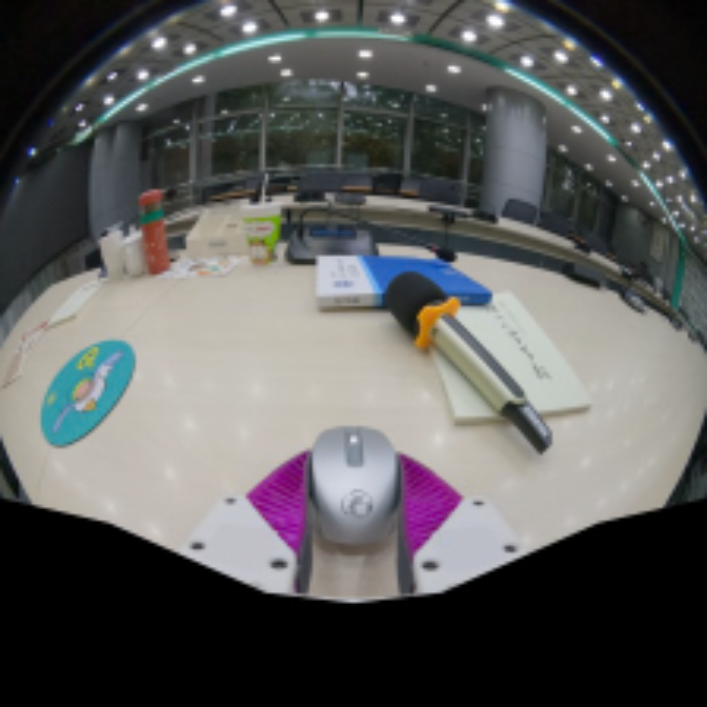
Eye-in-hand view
- the spot at [124, 383] depth: 10 inches
- depth at the spot at [345, 118]: 143 inches
- nearest to cam (the spot at [219, 389]|the spot at [440, 459]): the spot at [440, 459]
- camera range to the spot at [172, 231]: 61 inches
- camera range to the spot at [140, 471]: 7 inches
